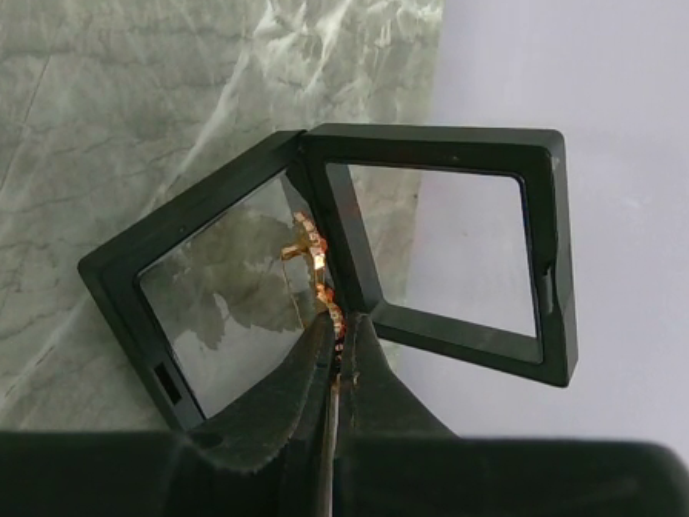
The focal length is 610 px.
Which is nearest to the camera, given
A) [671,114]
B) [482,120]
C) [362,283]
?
[362,283]

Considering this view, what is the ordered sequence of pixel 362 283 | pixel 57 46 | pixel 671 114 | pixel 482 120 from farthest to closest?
pixel 482 120, pixel 671 114, pixel 362 283, pixel 57 46

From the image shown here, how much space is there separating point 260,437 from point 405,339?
0.364 feet

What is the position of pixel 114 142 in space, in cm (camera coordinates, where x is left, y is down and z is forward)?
(5.0, -2.6, 13.4)

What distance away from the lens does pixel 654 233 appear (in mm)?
223

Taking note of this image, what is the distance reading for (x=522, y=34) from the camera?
251mm

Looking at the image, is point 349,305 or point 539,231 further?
point 349,305

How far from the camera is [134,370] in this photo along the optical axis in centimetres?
14.7

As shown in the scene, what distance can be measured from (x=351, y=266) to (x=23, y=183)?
0.308ft

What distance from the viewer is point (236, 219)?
0.163 metres

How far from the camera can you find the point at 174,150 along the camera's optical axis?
5.74 inches

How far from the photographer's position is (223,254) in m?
0.162

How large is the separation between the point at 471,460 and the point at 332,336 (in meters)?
0.094

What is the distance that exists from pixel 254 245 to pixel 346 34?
72 millimetres

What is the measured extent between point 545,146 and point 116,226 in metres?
0.095

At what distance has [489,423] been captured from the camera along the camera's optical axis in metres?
0.270

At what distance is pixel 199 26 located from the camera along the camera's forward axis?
5.70 inches

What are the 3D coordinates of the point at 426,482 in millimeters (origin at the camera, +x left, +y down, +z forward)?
(-4, 12, 32)

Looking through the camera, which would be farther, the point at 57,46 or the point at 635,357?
the point at 635,357

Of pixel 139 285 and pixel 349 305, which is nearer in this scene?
pixel 139 285

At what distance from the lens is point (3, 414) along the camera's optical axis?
12.6 cm

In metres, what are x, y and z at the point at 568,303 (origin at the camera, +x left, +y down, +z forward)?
(-0.054, 0.011, 0.146)

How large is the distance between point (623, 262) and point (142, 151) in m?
0.181
